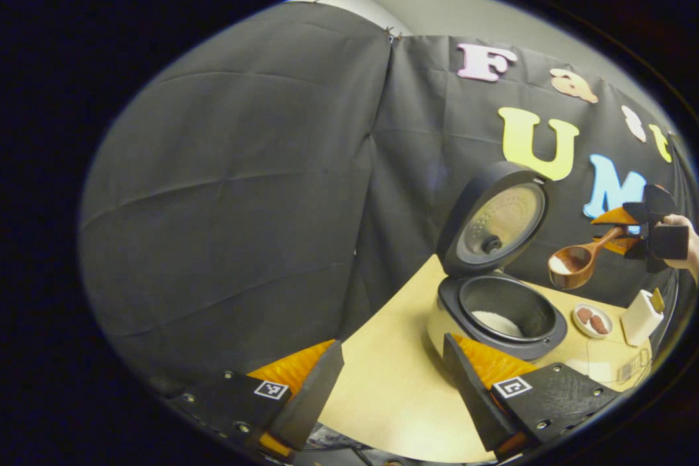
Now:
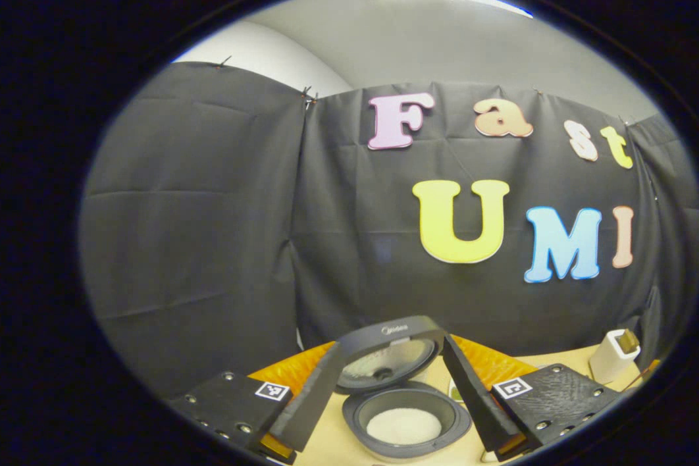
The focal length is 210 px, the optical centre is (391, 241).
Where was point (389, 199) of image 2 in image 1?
[477, 114]
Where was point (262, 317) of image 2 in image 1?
[330, 205]
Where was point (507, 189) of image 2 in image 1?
[577, 132]
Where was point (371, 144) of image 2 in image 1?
[460, 73]
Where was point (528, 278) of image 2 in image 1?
[586, 211]
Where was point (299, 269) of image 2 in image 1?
[375, 166]
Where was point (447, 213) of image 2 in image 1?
[527, 135]
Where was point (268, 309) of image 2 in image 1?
[338, 197]
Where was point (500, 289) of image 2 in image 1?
[562, 214]
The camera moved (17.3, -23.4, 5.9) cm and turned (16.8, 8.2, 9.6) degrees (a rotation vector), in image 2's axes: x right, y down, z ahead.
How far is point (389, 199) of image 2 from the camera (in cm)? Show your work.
Same point in image 1: (477, 114)
Lens distortion: too large to triangulate
Depth by eye ~ 80.6 cm
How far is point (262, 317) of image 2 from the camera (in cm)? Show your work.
Same point in image 1: (330, 205)
Lens distortion: too large to triangulate
Depth by eye ~ 68.5 cm
